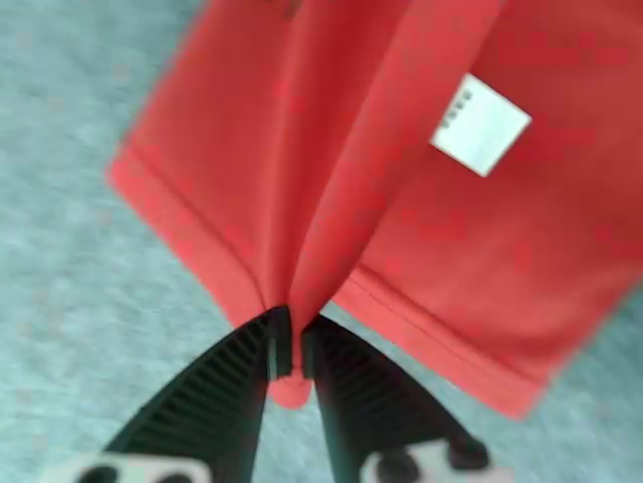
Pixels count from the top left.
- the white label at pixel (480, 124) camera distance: 5.9 inches
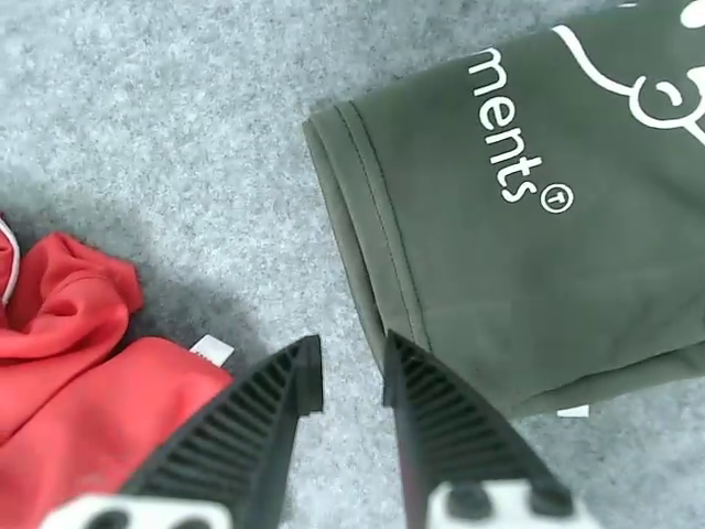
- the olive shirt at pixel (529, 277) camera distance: 8.7 inches
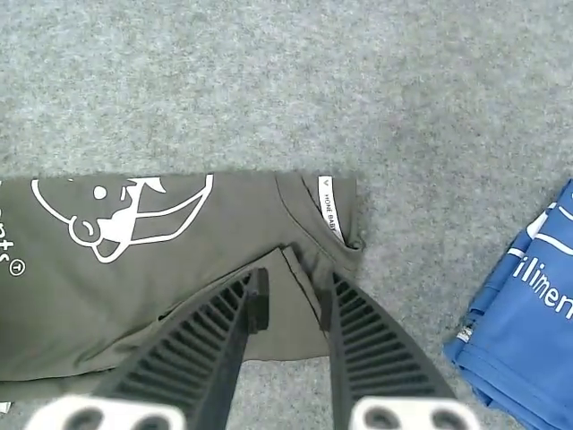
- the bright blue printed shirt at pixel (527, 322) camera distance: 11.4 inches
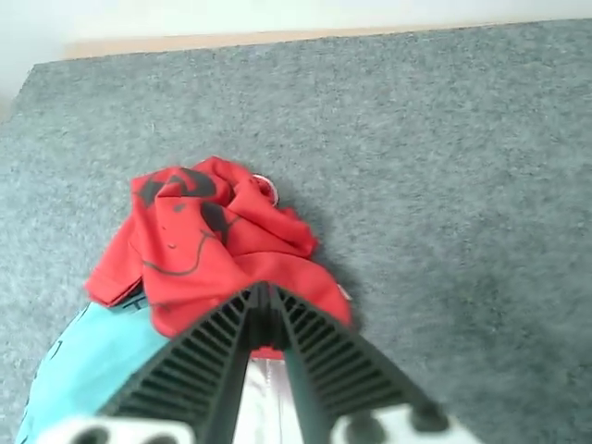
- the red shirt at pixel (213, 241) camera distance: 9.9 inches
